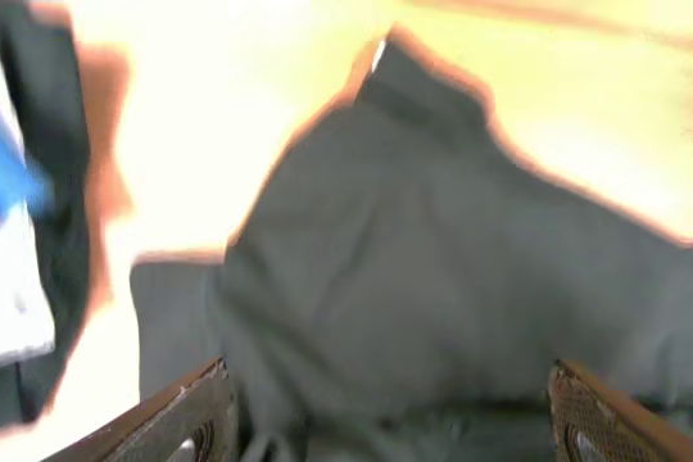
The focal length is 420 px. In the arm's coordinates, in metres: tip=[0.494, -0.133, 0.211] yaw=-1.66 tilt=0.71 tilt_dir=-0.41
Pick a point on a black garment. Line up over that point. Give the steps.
Black garment: pixel (425, 273)
Spot straight below the gripper: (312, 338)
Error right in the image ≈ 0.088 m
Error up in the image ≈ 0.050 m
Image right, in the arm's axes = (cos(yaw), sin(yaw)) = (cos(-1.66), sin(-1.66)) = (-0.089, -0.996)
Image up, in the arm's axes = (-sin(yaw), cos(yaw)) = (0.996, -0.089)
Move = error right × image right + error up × image up = 0.088 × (-0.089, -0.996) + 0.050 × (0.996, -0.089) = (0.042, -0.092) m
Target = tip + move = (0.494, -0.133) + (0.042, -0.092) = (0.536, -0.225) m
Distance to move = √(0.042² + (-0.092)²) = 0.101 m
Already lined up (within 0.02 m)? 0.101 ≥ 0.02, so no
